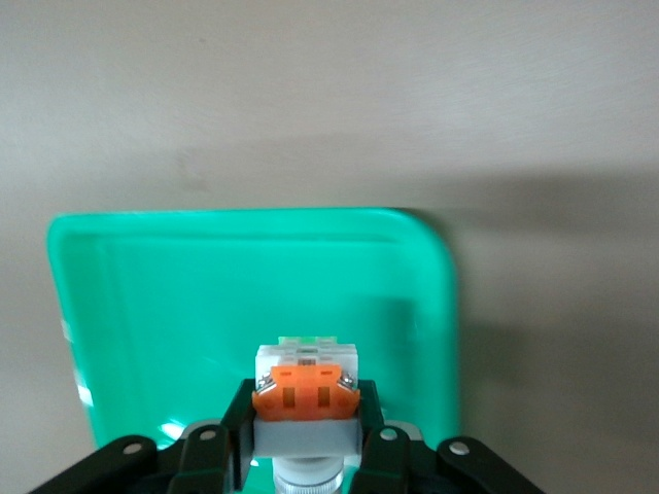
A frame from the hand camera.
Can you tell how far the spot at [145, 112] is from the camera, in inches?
about 11.4 in
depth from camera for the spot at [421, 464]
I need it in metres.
about 0.110 m
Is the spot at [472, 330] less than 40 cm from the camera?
yes
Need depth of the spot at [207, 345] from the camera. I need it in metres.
about 0.321 m
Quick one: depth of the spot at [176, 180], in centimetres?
about 29.3 cm
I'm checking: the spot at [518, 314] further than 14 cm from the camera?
yes
